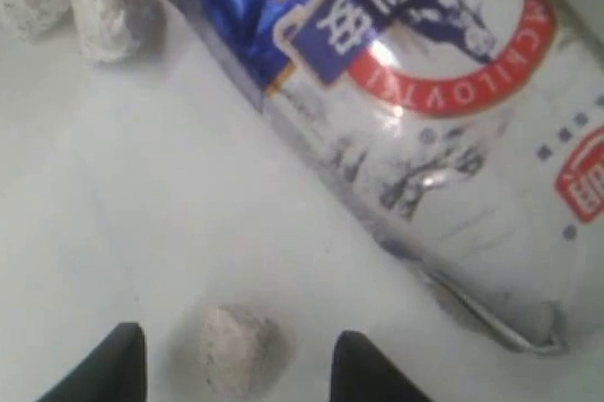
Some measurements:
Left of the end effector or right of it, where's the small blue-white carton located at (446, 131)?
right
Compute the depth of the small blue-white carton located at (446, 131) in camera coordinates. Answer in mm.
88 millimeters
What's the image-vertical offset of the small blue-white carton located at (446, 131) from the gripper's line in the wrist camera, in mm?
56 millimeters up
